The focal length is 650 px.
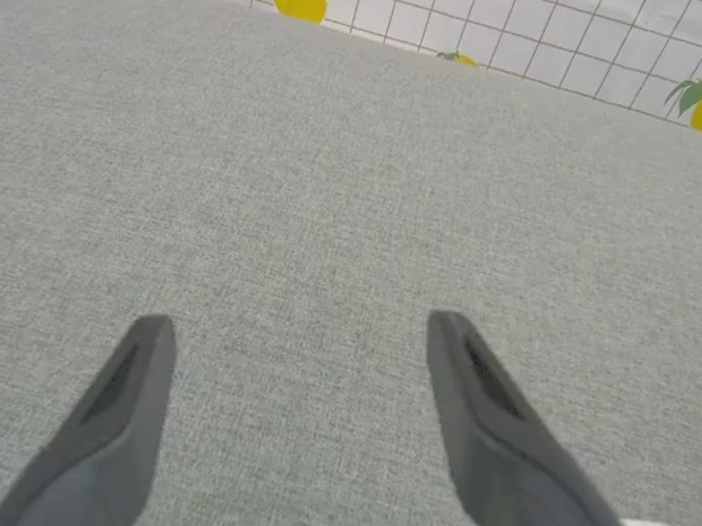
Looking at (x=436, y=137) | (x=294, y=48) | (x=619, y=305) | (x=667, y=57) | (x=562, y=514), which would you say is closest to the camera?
(x=562, y=514)

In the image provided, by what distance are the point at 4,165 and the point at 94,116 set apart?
0.161 ft

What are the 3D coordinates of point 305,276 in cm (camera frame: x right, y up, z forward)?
(-1.5, -0.4, 21.8)

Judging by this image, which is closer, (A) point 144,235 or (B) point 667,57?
(A) point 144,235

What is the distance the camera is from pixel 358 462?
0.171 meters

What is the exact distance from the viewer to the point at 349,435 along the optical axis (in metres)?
0.176

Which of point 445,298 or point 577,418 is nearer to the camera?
point 577,418

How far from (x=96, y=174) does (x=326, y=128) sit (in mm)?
106

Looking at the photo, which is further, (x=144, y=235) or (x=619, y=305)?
(x=619, y=305)

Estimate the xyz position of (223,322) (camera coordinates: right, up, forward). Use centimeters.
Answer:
(-3.9, -1.8, 19.6)

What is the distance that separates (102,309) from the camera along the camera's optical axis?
18.9cm

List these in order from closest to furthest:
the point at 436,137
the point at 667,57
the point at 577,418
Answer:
the point at 577,418 → the point at 436,137 → the point at 667,57

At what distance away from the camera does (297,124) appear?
0.960 ft

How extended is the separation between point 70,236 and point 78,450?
0.497ft

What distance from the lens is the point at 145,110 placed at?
0.912 feet

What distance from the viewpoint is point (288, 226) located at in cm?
23.5

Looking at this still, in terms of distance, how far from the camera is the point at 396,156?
0.288 meters

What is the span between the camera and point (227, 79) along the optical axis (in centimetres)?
31.4

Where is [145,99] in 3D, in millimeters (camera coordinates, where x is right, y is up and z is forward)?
(-93, 75, 285)

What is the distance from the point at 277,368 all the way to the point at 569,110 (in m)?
0.273

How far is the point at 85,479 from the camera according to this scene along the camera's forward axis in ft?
0.237

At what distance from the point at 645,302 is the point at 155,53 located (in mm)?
254

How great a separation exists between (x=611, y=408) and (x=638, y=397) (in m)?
0.012
